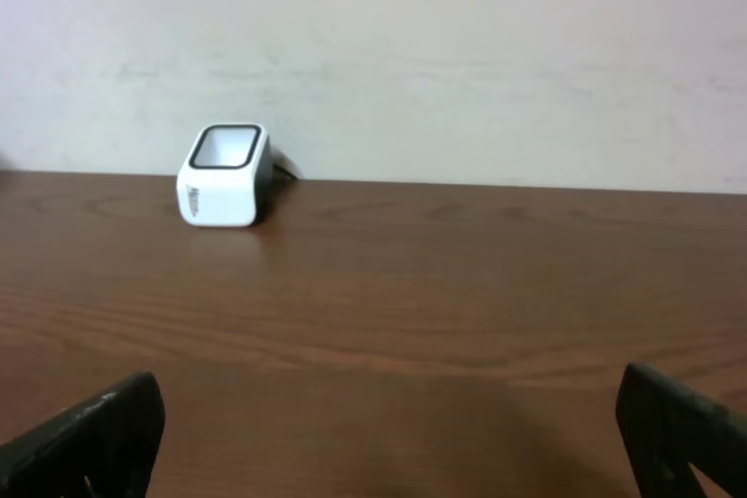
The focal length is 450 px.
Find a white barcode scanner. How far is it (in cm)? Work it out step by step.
Pixel: (226, 173)
Opposite edges: (179, 174), (271, 174)
Size in the image = 271 - 179 = 92 px
Actual size ≈ 10.3 cm
Distance from the camera = focal length * actual size / size in the image = 450 * 10.3 / 92 = 50.4 cm
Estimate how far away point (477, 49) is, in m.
0.512
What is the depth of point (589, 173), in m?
0.570
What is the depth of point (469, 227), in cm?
49.9
